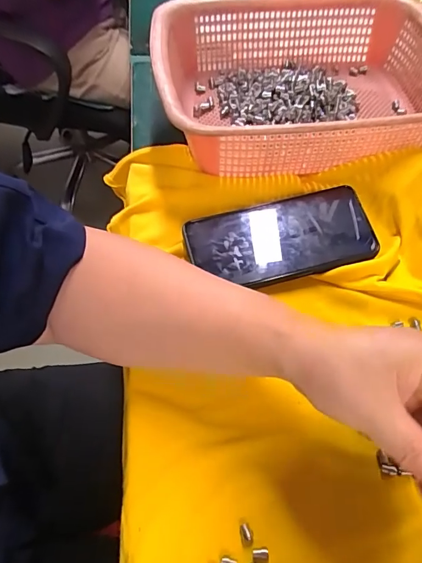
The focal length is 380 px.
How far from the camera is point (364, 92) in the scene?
0.466 meters

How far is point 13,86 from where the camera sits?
1.050m

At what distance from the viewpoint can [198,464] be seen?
25.3 centimetres

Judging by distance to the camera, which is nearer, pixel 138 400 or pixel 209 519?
pixel 209 519

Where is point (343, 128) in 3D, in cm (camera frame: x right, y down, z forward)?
(11.4, -12.6, 33.7)

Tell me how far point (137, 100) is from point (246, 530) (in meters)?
0.441

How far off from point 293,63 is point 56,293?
0.408 meters

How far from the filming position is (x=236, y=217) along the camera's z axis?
35.2 centimetres

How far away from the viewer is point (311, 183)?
1.291 ft

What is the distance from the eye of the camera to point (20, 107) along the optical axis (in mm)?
1063

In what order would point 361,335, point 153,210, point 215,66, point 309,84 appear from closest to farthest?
point 361,335, point 153,210, point 309,84, point 215,66

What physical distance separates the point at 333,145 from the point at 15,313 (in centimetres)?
29.3

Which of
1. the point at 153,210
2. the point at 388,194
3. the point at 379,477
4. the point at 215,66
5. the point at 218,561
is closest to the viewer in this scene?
the point at 218,561

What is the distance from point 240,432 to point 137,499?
0.082m

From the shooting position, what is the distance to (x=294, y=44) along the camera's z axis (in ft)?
1.584

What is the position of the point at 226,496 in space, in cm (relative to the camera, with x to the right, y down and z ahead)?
(1.1, 14.4, 24.0)

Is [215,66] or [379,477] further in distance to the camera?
[215,66]

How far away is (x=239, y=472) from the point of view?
24.7cm

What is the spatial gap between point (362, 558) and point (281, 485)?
67 millimetres

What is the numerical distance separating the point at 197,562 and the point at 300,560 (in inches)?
2.56

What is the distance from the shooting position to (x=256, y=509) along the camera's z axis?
23.4cm

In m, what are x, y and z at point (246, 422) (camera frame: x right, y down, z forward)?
(0.027, 0.103, 0.264)
